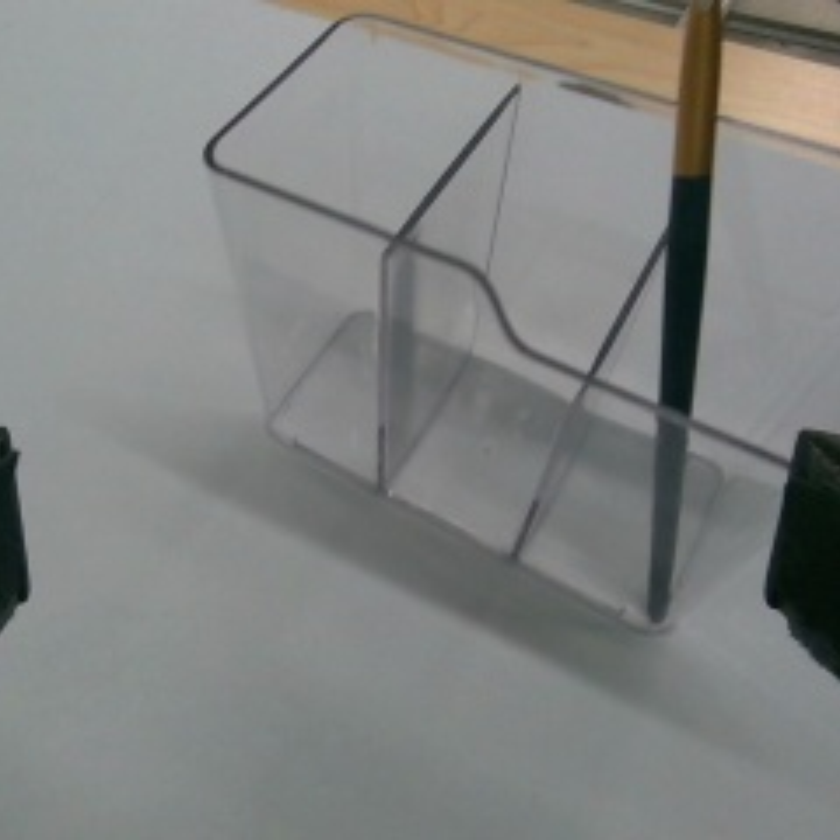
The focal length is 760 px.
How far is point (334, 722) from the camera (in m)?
0.188
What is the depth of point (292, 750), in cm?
18.5
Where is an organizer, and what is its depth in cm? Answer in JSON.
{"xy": [432, 306], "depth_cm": 14.0}
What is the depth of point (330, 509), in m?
0.219
